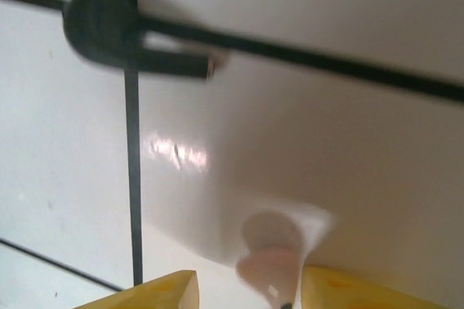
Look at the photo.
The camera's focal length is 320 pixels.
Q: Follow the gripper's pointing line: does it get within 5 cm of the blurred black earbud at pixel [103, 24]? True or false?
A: false
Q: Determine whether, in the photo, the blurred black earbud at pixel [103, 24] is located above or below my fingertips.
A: above
